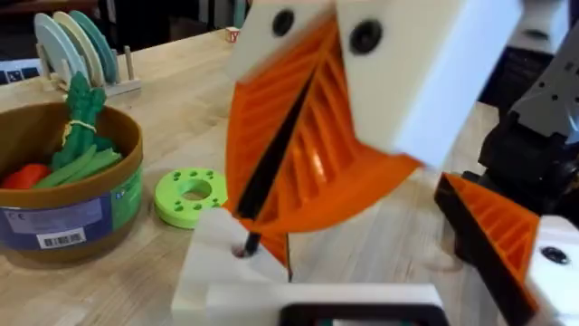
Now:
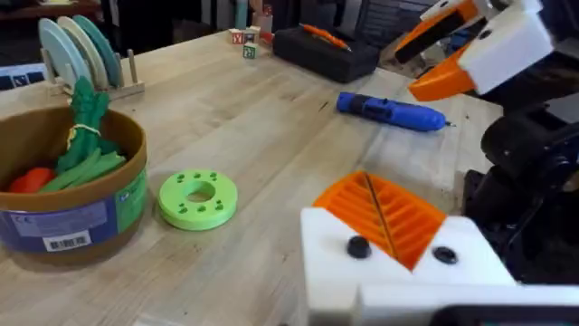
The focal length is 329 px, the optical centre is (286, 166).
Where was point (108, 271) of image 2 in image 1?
[102, 269]
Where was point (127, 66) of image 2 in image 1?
[123, 63]
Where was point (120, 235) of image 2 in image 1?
[115, 233]
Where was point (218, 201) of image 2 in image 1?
[215, 199]
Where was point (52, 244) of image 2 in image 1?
[46, 241]
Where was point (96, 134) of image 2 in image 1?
[92, 131]
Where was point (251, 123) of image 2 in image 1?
hidden
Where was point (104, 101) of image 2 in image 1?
[100, 98]
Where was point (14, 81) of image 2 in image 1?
[8, 76]
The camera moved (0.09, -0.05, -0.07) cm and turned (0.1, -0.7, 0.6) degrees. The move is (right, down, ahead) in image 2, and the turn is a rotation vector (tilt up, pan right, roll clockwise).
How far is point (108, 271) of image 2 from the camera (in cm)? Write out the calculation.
In image 1: (102, 269)
Lens distortion: small
Corrected for the turn = (102, 269) rotated by (-0.1, 0.7, -0.6) degrees = (108, 271)
Parallax in x = 108 − 108 = 0 px, too small to triangulate
Estimated depth ≈ 30.4 cm
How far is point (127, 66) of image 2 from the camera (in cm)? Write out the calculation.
In image 1: (123, 63)
Lens distortion: small
Corrected for the turn = (123, 63) rotated by (-0.1, 0.7, -0.6) degrees = (127, 66)
Parallax in x = 127 − 127 = 0 px, too small to triangulate
Estimated depth ≈ 66.4 cm
